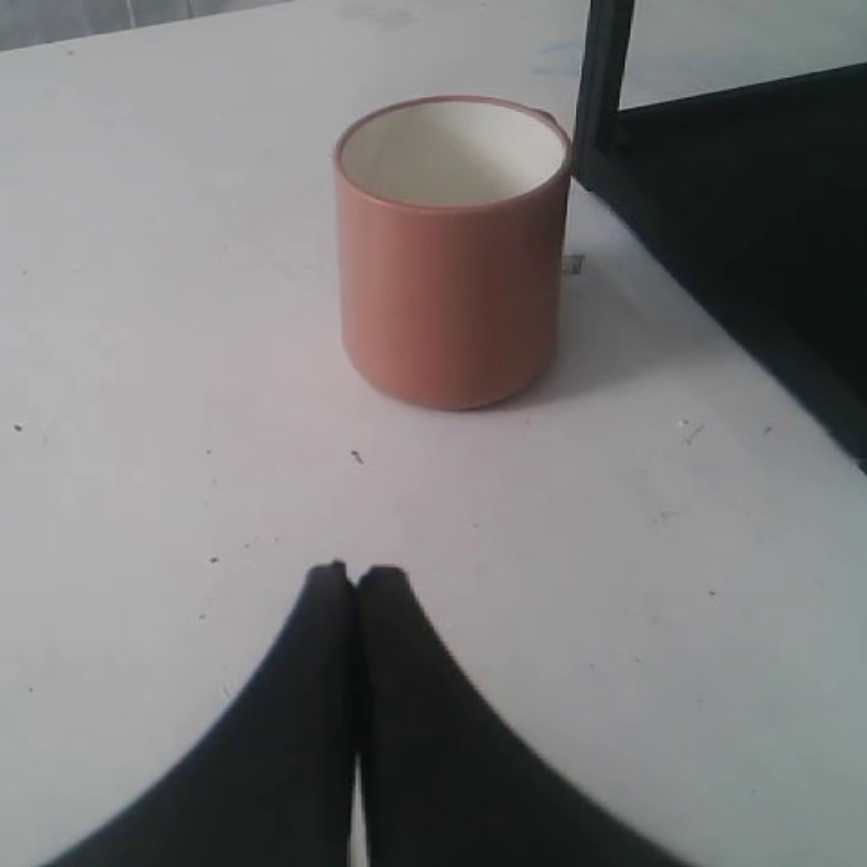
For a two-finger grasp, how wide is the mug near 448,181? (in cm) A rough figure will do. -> It measures about 8 cm.
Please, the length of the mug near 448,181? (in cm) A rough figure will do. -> Roughly 11 cm.
